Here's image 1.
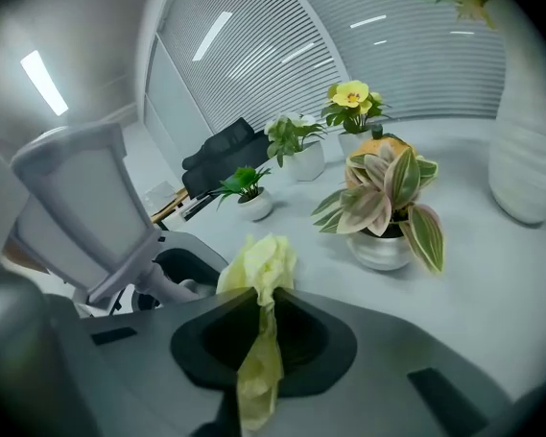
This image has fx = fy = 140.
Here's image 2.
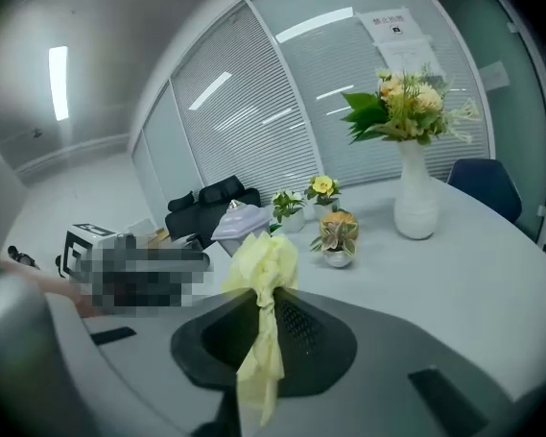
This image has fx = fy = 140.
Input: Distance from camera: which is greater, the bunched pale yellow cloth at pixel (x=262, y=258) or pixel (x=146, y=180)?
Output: Pixel (x=146, y=180).
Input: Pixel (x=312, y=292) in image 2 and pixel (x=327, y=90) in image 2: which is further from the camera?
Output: Pixel (x=327, y=90) in image 2.
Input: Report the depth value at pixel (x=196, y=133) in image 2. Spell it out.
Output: One hundred fifteen centimetres.
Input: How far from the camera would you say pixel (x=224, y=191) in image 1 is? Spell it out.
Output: Twenty-four centimetres.
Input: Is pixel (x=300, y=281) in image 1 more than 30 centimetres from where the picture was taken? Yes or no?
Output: No.
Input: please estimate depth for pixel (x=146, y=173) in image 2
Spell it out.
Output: Two hundred one centimetres.
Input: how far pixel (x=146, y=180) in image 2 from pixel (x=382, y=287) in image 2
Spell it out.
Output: Three hundred twenty-two centimetres.
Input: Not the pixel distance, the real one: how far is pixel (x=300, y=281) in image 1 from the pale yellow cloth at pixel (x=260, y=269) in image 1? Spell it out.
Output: Six centimetres.
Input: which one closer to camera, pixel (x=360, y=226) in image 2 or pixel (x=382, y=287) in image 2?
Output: Pixel (x=382, y=287) in image 2.
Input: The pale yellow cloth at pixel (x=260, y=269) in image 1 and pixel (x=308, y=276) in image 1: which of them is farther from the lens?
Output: Pixel (x=308, y=276) in image 1.
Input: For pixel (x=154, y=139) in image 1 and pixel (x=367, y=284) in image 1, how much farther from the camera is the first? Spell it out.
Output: Two hundred thirteen centimetres.
